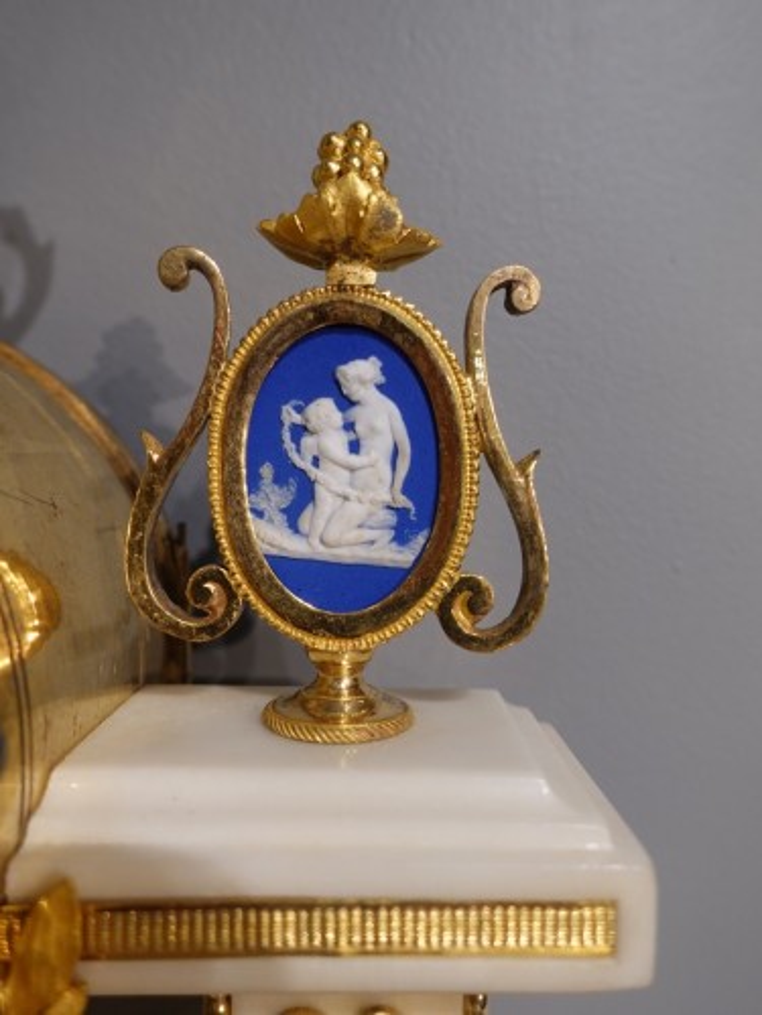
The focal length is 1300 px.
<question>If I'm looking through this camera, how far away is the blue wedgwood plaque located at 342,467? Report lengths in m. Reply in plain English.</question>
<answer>From the lens, the blue wedgwood plaque located at 342,467 is about 0.241 meters away.</answer>
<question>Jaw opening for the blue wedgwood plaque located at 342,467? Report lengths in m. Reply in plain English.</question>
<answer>Measured across, the blue wedgwood plaque located at 342,467 comes to 0.036 meters.</answer>
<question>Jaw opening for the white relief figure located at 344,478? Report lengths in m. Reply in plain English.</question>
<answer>Side to side, the width of the white relief figure located at 344,478 is about 0.026 meters.</answer>
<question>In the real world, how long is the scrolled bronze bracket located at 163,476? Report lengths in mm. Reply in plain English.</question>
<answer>In real life, the scrolled bronze bracket located at 163,476 is about 73 millimeters long.</answer>
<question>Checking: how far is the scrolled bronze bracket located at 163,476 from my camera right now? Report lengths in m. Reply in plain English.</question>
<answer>Seen from the camera, the scrolled bronze bracket located at 163,476 lies at a depth of 0.245 meters.</answer>
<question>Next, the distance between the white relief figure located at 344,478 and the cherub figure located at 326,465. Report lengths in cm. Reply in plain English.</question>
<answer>A straight line from the white relief figure located at 344,478 to the cherub figure located at 326,465 would be 0.4 centimeters long.</answer>
